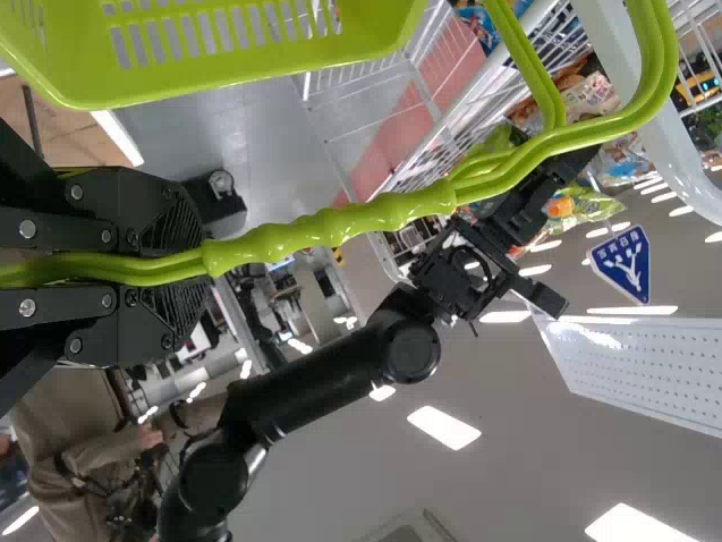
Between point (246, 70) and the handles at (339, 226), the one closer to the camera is the handles at (339, 226).
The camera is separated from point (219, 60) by 31.9 cm.
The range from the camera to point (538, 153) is 16.7 cm.
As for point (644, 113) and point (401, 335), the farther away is point (401, 335).
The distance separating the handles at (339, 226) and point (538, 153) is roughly 8.0 cm.
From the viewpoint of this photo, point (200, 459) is 46.1 cm away.
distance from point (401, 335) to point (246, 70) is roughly 30.7 cm
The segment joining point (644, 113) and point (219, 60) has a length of 27.7 cm.
